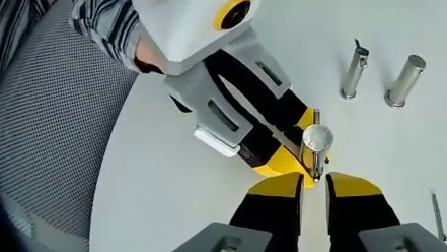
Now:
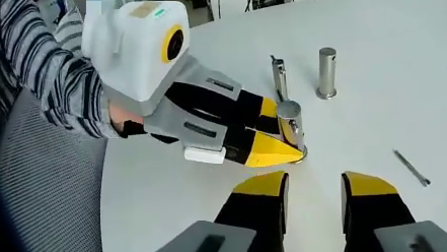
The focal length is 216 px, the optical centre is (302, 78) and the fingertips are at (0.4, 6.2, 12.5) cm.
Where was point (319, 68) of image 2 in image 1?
[401, 73]
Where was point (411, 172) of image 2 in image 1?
[436, 222]
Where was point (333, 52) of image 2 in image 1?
[423, 65]
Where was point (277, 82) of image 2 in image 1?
[349, 75]
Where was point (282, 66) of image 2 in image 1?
[365, 58]
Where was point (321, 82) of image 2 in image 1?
[395, 88]
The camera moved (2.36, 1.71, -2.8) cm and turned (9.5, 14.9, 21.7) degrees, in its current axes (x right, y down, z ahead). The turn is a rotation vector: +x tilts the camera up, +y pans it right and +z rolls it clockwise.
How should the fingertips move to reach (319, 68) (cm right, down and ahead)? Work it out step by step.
Match in image 1: (401, 73)
Lens distortion: too large to triangulate
Estimated depth ≈ 25.7 cm
Right of the camera = (x - centre x) * depth / focal length = (319 - 302) * 25.7 / 216 = 2.0 cm
Down from the camera = (y - centre y) * depth / focal length = (68 - 78) * 25.7 / 216 = -1.2 cm
From the fingertips = (right, down, depth) - fingertips = (2.0, -1.2, 25.7) - (0.4, 6.2, 12.5) = (1.6, -7.4, 13.2) cm
Would the fingertips close on that exact spot? no
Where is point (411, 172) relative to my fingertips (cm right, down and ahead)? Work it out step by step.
Match in image 1: (436, 222)
Lens distortion: too large to triangulate
Estimated depth ≈ 18.1 cm
Right of the camera ≈ 10.8 cm
Down from the camera ≈ 9.3 cm
From the fingertips = (right, down, depth) - fingertips = (10.8, 9.3, 18.1) - (0.4, 6.2, 12.5) = (10.4, 3.1, 5.6) cm
Would the fingertips close on that exact spot? no
